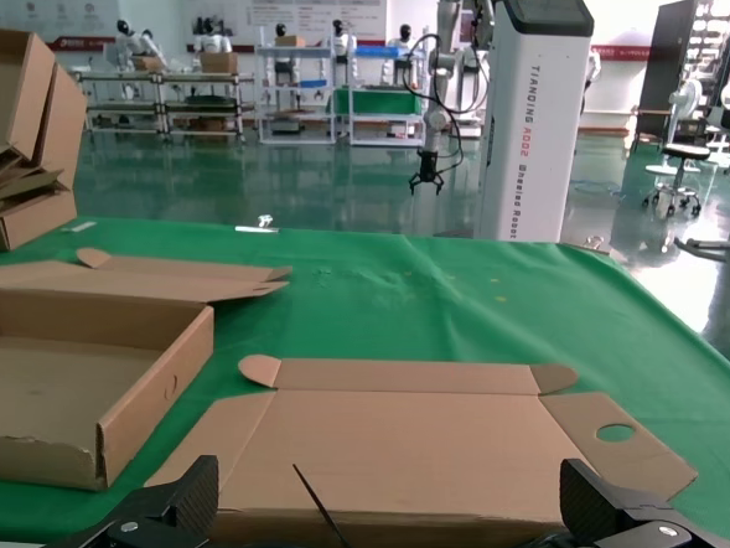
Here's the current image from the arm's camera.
Estimate how far from the lens point x=17, y=153 is. Tell me briefly.

680 millimeters.

Which of these is closer to the viewer: point x=43, y=252 or the open lid near x=408, y=450? Tell me briefly.

The open lid near x=408, y=450 is the nearer one.

